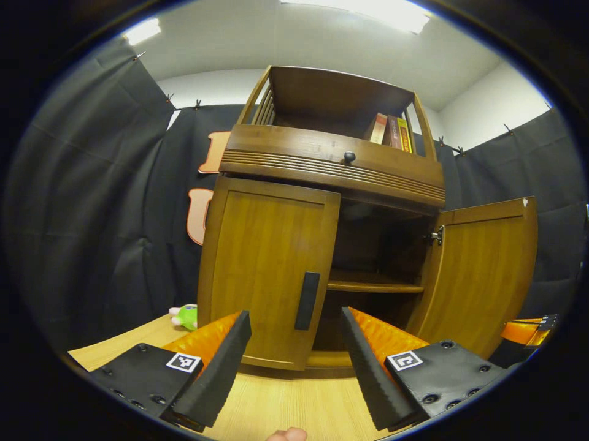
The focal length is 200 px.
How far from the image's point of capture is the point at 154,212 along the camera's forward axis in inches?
36.40

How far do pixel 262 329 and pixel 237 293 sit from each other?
0.389 ft

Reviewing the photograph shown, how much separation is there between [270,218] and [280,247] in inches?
3.01

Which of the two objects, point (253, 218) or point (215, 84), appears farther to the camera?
point (215, 84)

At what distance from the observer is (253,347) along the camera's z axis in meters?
0.392

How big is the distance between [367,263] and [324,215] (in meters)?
0.515

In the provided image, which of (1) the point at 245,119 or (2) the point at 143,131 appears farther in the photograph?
(2) the point at 143,131

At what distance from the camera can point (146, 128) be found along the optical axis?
2.610 feet

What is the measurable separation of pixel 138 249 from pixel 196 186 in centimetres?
53.0

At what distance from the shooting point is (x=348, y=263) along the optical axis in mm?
819

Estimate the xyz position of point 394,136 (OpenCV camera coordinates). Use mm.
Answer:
(389, -374, 627)

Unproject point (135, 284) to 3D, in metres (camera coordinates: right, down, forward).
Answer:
(-0.870, 0.393, 0.758)

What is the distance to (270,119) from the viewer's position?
0.851 metres

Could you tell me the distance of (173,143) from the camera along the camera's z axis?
1.012 m

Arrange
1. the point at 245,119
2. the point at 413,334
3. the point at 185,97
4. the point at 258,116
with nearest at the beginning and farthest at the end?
the point at 413,334
the point at 245,119
the point at 258,116
the point at 185,97

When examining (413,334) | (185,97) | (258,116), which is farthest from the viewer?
(185,97)

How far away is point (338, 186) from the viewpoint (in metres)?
0.428

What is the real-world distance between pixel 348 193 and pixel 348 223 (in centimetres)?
42.9

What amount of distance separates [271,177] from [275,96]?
669 millimetres

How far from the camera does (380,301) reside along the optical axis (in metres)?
0.678

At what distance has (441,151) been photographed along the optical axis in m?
1.050

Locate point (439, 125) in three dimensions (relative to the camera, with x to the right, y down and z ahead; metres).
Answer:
(1.922, -1.441, 1.770)

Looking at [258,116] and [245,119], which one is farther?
[258,116]
